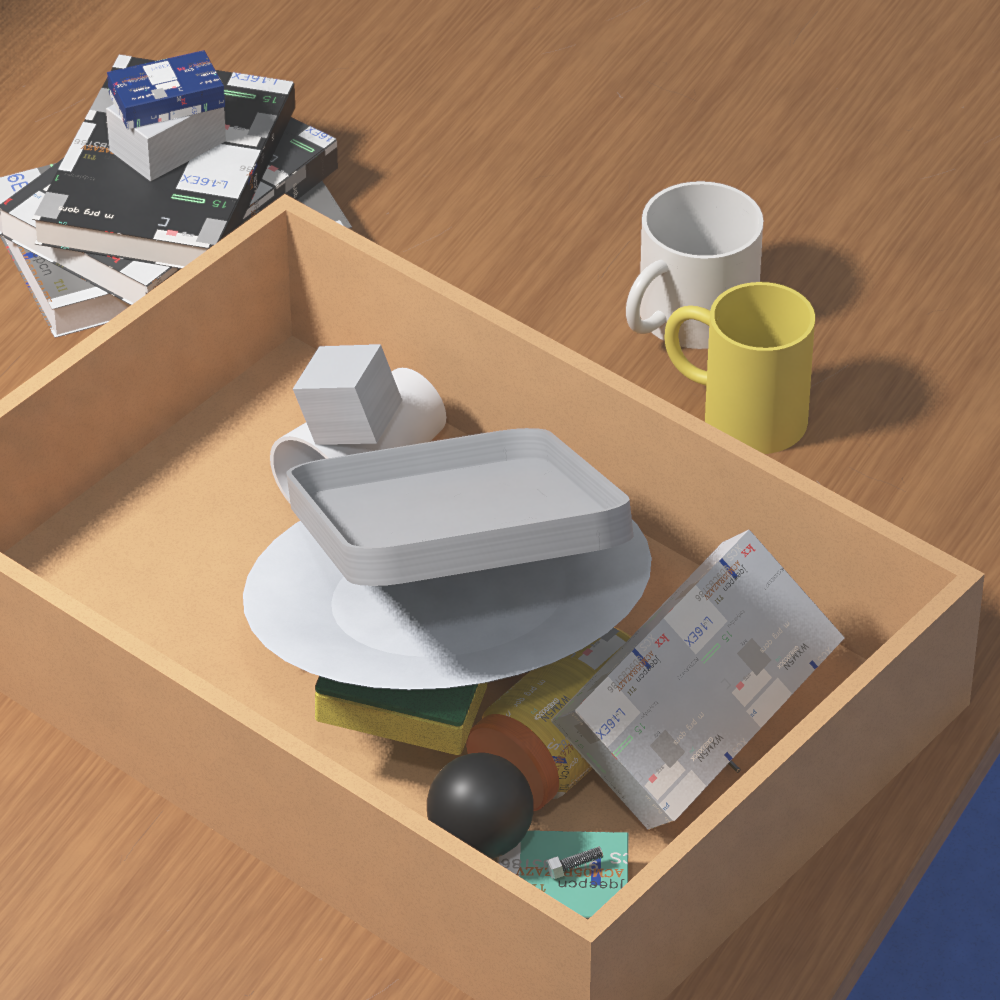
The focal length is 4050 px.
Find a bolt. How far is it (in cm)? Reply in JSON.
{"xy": [572, 861], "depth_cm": 250.6}
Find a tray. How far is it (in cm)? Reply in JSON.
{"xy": [457, 506], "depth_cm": 259.2}
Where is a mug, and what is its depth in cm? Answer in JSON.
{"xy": [753, 363], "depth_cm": 278.1}
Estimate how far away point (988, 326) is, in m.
2.938
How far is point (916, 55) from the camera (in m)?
3.175
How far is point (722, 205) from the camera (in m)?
2.932
